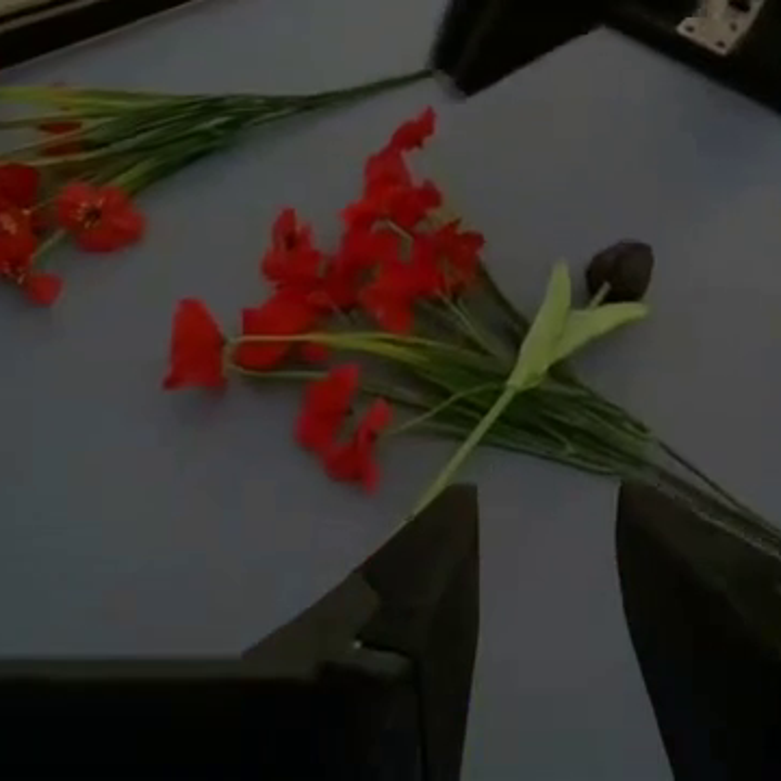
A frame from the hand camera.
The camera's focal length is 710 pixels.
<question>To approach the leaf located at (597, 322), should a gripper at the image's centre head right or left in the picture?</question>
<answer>right</answer>
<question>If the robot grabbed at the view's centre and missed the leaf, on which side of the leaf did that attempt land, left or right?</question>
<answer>left</answer>
